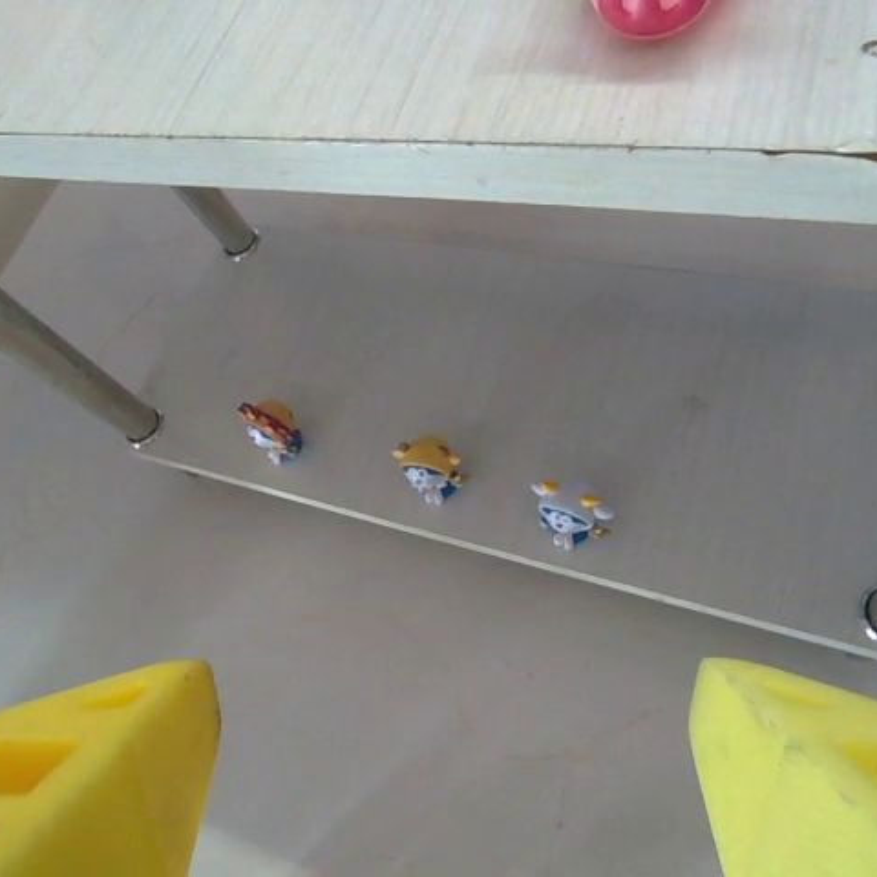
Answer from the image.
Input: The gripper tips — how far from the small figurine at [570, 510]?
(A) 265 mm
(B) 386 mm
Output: (A) 265 mm
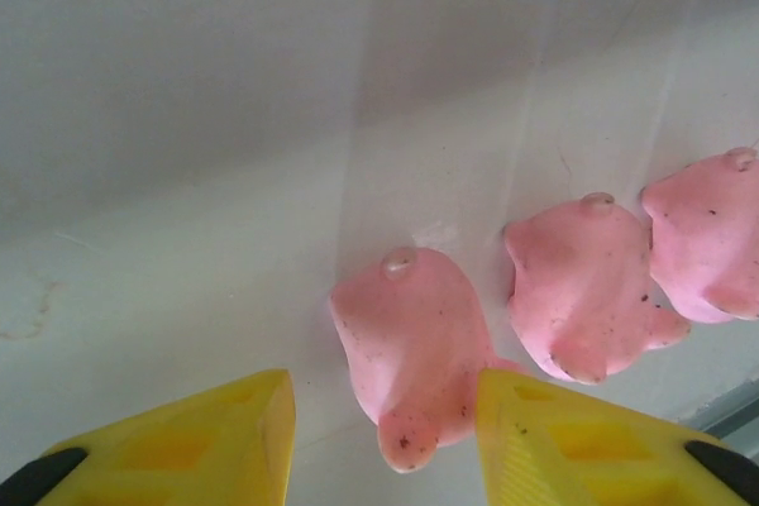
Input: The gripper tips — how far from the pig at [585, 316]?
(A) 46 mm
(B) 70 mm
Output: (A) 46 mm
